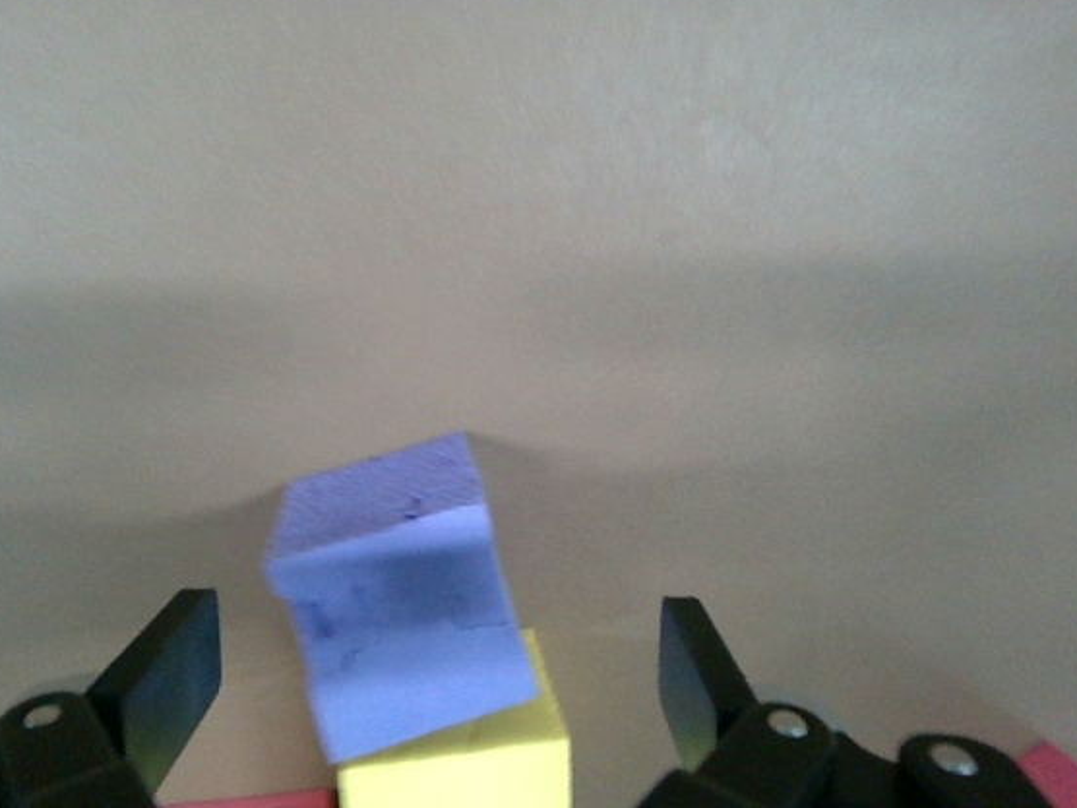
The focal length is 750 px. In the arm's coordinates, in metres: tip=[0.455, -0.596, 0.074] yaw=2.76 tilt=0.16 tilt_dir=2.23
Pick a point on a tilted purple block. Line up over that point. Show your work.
Tilted purple block: pixel (390, 599)
Going straight down, the gripper lands at: (437, 609)
Gap right in the image ≈ -0.011 m
Gap up in the image ≈ 0.003 m
Image right, in the arm's axes = (cos(yaw), sin(yaw)) = (cos(2.76), sin(2.76)) = (-0.928, 0.372)
Image up, in the arm's axes = (-sin(yaw), cos(yaw)) = (-0.372, -0.928)
Move = gap right × image right + gap up × image up = -0.011 × (-0.928, 0.372) + 0.003 × (-0.372, -0.928) = (0.009, -0.007) m
Goal = tip + move = (0.455, -0.596) + (0.009, -0.007) = (0.464, -0.603) m
Length of the move = √(0.009² + (-0.007)²) = 0.011 m
Lined up before the move (within 0.02 m)? 0.011 < 0.02, so yes
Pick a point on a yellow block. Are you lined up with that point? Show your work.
Yellow block: pixel (467, 772)
Going straight down, the gripper lands at: (437, 609)
Gap right in the image ≈ 0.006 m
Gap up in the image ≈ -0.049 m
Image right, in the arm's axes = (cos(yaw), sin(yaw)) = (cos(2.76), sin(2.76)) = (-0.928, 0.372)
Image up, in the arm's axes = (-sin(yaw), cos(yaw)) = (-0.372, -0.928)
Move = gap right × image right + gap up × image up = 0.006 × (-0.928, 0.372) + (-0.049) × (-0.372, -0.928) = (0.013, 0.048) m
Goal = tip + move = (0.455, -0.596) + (0.013, 0.048) = (0.468, -0.548) m
Length of the move = √(0.013² + 0.048²) = 0.050 m
Lined up (within 0.02 m)? 0.050 ≥ 0.02, so no
